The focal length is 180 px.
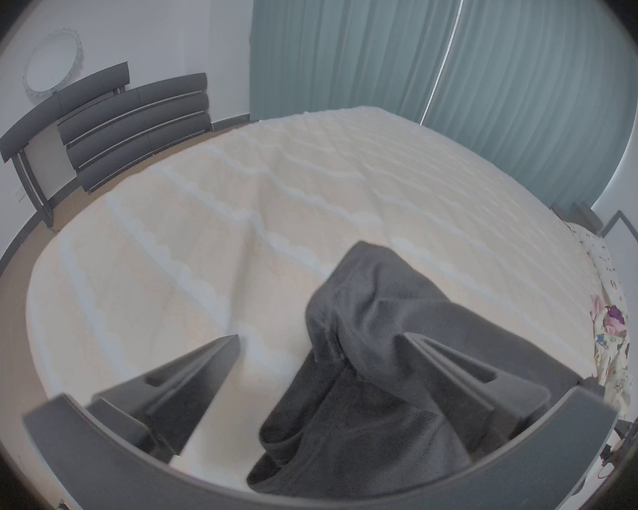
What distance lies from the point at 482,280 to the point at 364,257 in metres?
0.156

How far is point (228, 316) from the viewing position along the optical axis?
109mm

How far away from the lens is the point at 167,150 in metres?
1.106

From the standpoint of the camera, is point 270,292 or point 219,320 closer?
point 219,320

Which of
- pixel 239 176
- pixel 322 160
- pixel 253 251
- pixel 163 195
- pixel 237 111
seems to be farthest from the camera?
pixel 237 111

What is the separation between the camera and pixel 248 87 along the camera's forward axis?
1.444 meters

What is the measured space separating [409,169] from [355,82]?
55.91 inches

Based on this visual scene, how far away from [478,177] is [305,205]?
58.6cm

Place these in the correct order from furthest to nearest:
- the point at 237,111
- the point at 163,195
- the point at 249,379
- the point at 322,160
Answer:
the point at 237,111, the point at 322,160, the point at 163,195, the point at 249,379

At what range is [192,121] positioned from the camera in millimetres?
1187

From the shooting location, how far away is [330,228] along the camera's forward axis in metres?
0.179

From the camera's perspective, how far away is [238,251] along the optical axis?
0.140 m

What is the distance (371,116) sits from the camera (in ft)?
2.178

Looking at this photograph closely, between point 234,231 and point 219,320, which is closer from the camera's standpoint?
point 219,320

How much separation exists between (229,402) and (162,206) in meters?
0.194

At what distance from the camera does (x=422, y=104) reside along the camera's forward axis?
3.150 ft

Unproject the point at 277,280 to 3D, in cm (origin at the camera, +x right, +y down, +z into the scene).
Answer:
(-3.1, 1.9, 13.5)

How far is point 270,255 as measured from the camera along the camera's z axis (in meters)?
0.148

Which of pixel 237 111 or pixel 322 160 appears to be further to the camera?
pixel 237 111

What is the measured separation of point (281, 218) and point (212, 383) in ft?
0.478

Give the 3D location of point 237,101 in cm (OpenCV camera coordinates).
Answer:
(-85.0, -157.6, 145.0)

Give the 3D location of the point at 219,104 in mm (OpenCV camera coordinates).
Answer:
(-967, -1440, 1322)

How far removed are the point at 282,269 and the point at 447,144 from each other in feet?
3.035
